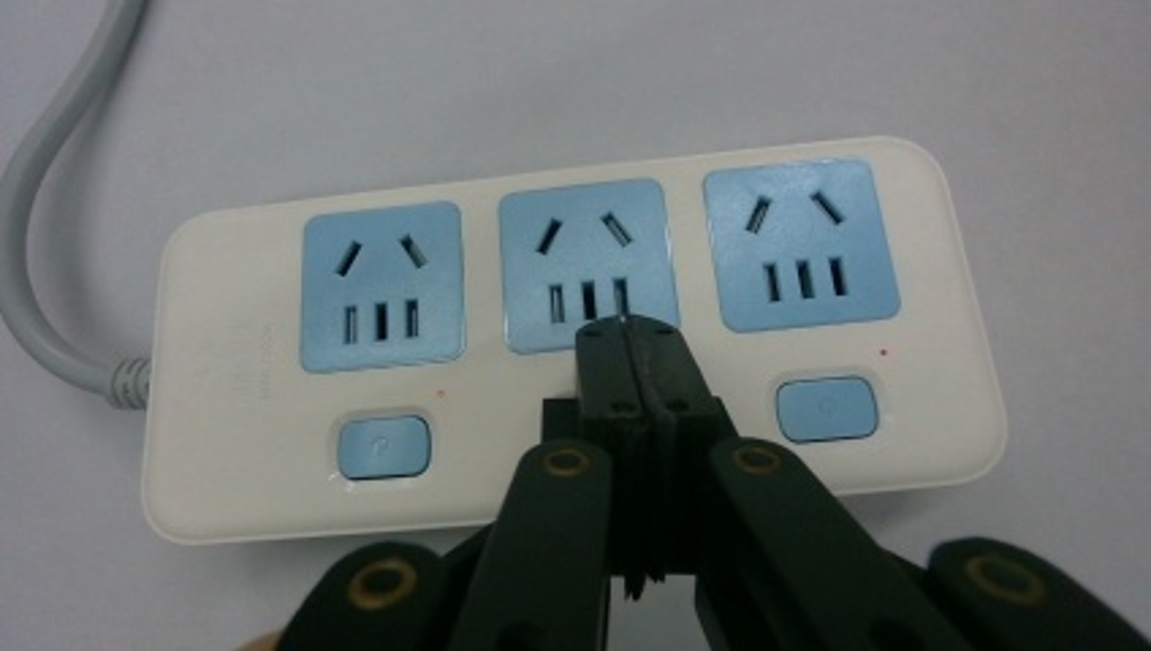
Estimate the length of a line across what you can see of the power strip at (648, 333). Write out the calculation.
Real size ≈ 16.4 cm
Edge pixels: (153, 374), (975, 306)
Size in the image = √((975 - 153)² + (374 - 306)²) = 825 px
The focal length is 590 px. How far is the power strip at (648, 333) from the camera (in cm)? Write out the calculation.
Depth = focal length · real size / size in the image = 590 · 16.4 / 825 = 11.7 cm
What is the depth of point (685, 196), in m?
0.119
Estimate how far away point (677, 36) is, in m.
0.161
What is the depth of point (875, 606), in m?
0.049
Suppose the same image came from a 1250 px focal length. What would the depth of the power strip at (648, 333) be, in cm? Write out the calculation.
Depth = focal length · real size / size in the image = 1250 · 16.4 / 825 = 24.8 cm
